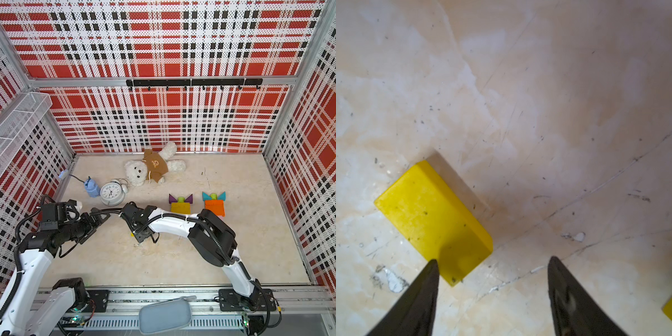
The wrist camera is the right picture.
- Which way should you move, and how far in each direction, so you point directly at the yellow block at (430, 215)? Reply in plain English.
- Adjust 3.2cm left and 2.2cm up.
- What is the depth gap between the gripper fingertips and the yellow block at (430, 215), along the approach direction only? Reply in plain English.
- Roughly 1.5cm ahead of the tips.
